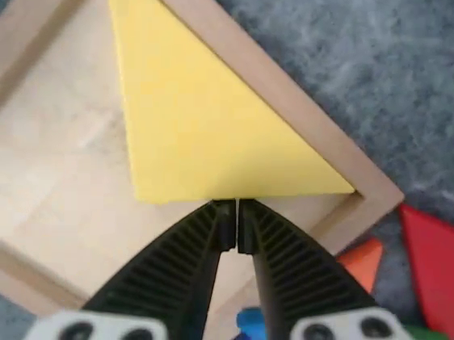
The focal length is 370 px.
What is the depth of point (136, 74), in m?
0.11
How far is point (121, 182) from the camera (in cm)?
13.0
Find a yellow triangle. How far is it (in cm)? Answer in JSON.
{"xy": [205, 138], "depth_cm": 12.0}
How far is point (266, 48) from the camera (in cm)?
11.7
